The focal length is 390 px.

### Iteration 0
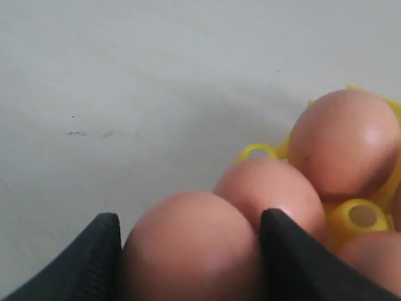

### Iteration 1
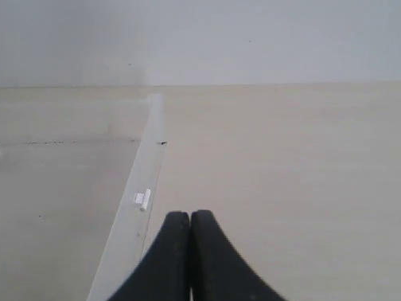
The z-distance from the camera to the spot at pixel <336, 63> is 0.677 metres.
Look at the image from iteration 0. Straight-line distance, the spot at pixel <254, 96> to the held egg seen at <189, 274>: 0.191 metres.
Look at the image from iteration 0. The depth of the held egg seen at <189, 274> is 0.101 metres.
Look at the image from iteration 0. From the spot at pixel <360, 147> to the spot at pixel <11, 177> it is 0.219 metres.
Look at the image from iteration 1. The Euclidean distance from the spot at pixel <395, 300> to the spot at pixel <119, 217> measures 0.223 metres.
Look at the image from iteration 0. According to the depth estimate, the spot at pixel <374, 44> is 0.288 metres from the camera.
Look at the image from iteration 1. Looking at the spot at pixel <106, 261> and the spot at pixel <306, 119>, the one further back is the spot at pixel <306, 119>.
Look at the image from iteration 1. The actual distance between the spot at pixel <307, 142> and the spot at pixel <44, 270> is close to 0.346 metres.
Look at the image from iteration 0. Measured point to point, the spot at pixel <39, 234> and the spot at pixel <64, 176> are 0.041 metres apart.
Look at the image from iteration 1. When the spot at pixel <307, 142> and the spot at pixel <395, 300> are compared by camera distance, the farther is the spot at pixel <307, 142>.
